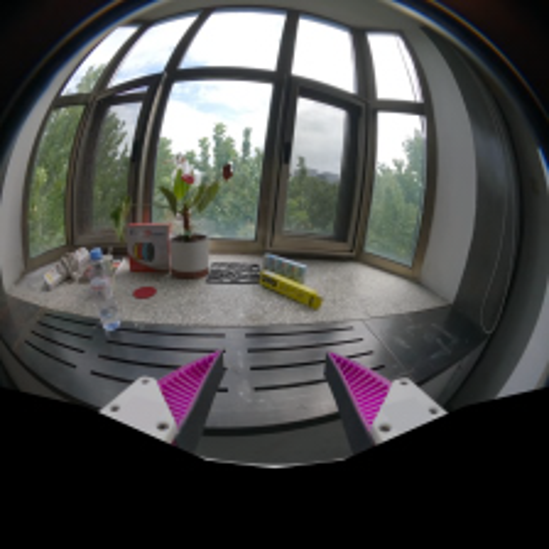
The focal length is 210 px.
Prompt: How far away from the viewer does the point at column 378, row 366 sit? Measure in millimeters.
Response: Around 449 mm.

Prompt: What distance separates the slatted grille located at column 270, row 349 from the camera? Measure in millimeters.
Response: Around 497 mm.

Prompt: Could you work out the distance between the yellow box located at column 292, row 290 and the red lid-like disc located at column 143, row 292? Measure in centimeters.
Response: Around 53.1 cm.

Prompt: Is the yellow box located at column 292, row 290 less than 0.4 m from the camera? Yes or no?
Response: No.

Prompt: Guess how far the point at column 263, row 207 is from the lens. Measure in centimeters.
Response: Around 117.5 cm.

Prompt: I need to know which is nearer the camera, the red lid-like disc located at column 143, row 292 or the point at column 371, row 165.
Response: The red lid-like disc located at column 143, row 292.

